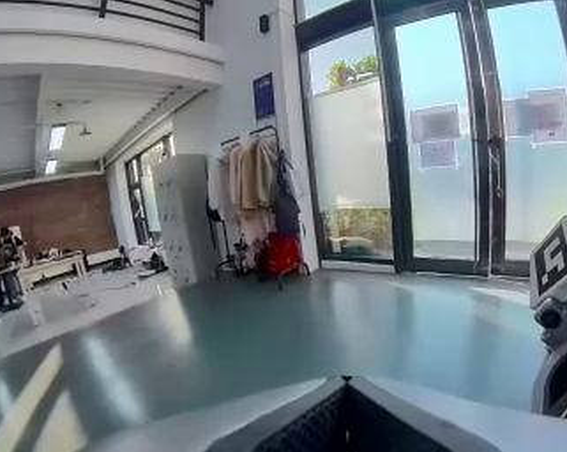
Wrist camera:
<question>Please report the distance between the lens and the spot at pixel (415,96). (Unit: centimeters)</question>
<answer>about 203.5 centimeters</answer>
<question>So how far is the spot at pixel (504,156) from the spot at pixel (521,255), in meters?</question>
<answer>about 0.845 meters</answer>
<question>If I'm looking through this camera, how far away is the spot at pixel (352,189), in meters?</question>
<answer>about 2.637 meters</answer>
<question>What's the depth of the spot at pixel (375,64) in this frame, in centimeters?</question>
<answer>about 223.6 centimeters</answer>
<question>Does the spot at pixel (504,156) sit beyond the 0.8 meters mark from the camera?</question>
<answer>yes</answer>
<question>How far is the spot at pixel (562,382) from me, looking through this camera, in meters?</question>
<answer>about 0.121 meters</answer>
